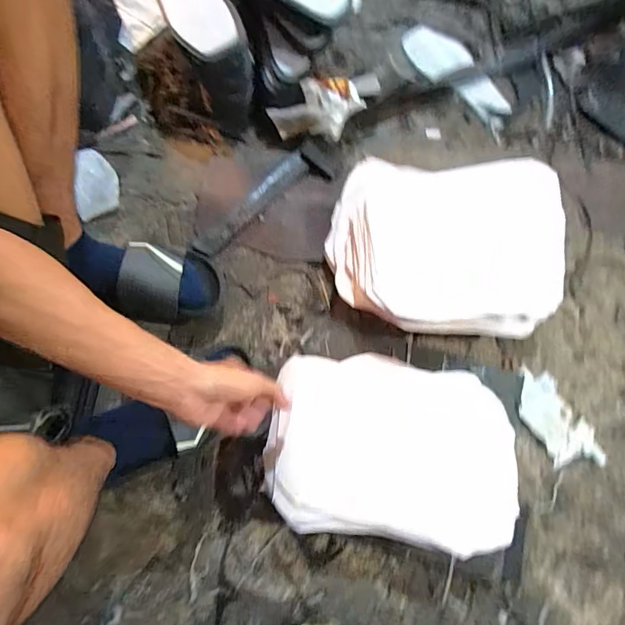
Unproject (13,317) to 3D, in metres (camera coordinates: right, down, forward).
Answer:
(-0.248, 0.004, 0.333)

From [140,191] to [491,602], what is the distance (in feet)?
2.491

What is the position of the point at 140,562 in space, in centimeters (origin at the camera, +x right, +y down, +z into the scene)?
(-22.6, 32.8, 52.7)

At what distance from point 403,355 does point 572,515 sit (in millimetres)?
304

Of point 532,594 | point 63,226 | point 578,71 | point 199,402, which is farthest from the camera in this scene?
point 578,71

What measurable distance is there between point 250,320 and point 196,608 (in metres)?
0.380

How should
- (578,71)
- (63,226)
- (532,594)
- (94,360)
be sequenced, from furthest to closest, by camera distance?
(578,71)
(532,594)
(63,226)
(94,360)

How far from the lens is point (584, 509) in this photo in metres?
0.536

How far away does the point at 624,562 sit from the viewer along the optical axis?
0.521 meters

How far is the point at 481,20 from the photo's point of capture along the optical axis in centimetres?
75.6

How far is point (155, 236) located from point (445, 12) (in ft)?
2.223

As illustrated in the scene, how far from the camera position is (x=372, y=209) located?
591mm

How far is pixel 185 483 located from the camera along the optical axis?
1.777 ft

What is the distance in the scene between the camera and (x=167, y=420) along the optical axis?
498 millimetres

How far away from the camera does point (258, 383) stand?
422 mm

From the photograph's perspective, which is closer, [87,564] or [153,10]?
[87,564]

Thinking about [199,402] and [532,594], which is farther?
[532,594]

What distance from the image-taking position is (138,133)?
710mm

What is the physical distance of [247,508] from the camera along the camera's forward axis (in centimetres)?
54.0

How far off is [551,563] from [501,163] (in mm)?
527

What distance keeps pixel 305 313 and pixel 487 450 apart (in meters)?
0.305

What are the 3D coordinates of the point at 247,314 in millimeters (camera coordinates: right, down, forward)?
(-97, 2, 596)

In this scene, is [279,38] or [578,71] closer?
[279,38]
